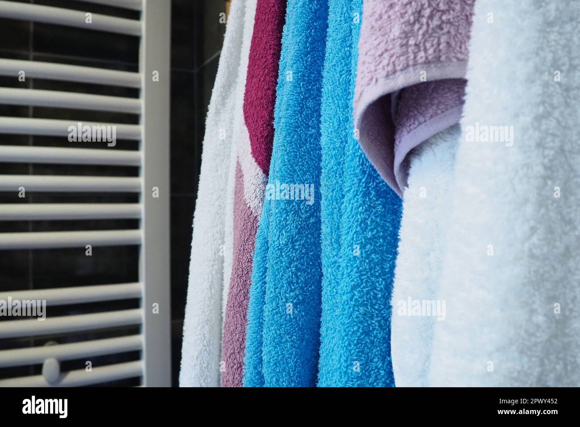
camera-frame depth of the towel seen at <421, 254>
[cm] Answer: 69.3 cm.
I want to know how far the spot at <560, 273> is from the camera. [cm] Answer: 60.1 cm.
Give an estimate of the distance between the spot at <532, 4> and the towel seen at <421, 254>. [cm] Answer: 31.9 cm.
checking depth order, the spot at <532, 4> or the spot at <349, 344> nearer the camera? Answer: The spot at <532, 4>.
